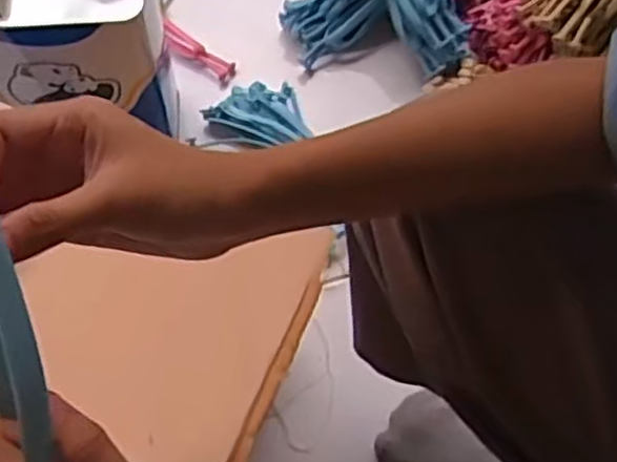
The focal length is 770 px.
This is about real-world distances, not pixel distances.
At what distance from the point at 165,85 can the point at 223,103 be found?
0.076m

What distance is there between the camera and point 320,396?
2.277 ft

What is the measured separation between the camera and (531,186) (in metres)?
0.381

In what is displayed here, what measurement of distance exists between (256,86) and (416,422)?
0.353m

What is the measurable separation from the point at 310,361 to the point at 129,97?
0.281m

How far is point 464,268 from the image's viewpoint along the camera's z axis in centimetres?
42.4

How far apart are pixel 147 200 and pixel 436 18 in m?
0.554

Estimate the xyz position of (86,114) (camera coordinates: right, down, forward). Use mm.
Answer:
(-85, -44, 285)

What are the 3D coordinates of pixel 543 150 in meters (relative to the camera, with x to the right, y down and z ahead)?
(0.109, -0.039, 0.369)

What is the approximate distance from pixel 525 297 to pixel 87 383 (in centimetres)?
25.1

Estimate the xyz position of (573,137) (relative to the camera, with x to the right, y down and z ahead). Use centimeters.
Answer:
(12.2, -4.6, 36.9)

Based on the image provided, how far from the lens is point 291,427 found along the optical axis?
26.90 inches

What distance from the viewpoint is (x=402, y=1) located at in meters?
0.763

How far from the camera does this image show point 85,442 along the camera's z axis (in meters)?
0.284

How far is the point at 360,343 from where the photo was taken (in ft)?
1.990

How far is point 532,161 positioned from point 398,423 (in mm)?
363

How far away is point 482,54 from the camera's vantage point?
2.646ft

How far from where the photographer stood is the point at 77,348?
0.460 m
